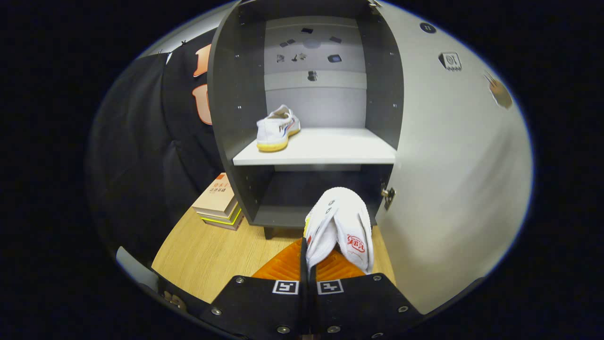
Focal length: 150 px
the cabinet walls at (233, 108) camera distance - 0.27 m
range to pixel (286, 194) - 0.47 m
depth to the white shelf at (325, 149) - 0.31 m
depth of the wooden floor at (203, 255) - 0.35 m
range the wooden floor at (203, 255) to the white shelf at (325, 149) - 0.52 m
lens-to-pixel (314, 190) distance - 0.48 m
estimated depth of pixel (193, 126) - 0.64 m
